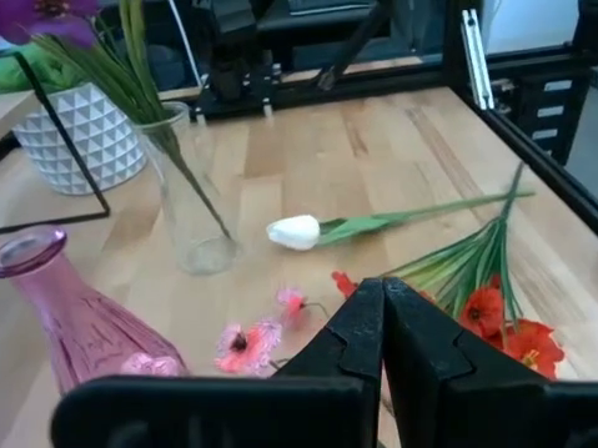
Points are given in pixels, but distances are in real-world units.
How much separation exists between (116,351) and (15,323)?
0.204 metres

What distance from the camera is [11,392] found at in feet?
1.027

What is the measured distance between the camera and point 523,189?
1.361 ft

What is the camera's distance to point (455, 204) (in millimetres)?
407

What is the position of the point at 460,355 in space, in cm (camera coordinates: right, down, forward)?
(2.6, 2.1, 6.3)

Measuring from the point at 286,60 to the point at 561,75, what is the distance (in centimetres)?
55.4

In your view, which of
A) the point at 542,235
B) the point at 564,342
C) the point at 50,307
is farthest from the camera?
the point at 542,235

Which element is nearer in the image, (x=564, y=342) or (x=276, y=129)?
(x=564, y=342)

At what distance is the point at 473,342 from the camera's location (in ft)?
0.221

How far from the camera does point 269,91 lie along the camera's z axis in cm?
66.8

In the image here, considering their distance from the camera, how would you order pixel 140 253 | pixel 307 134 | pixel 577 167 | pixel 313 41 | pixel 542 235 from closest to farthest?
pixel 542 235
pixel 140 253
pixel 307 134
pixel 313 41
pixel 577 167

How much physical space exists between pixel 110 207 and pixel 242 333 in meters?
0.368

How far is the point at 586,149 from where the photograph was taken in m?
1.970

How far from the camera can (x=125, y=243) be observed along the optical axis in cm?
44.2

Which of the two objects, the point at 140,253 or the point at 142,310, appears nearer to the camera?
the point at 142,310

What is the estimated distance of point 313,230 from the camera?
368mm

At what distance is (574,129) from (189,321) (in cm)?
72.5

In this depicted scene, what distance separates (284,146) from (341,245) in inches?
9.12

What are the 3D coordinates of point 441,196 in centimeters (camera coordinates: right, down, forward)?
(15.4, -3.0, 42.7)

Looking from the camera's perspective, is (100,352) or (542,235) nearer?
(100,352)

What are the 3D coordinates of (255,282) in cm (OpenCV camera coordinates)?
(-3.8, 5.3, 36.6)

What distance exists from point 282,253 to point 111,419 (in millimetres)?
353

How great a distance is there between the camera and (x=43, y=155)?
0.502 m
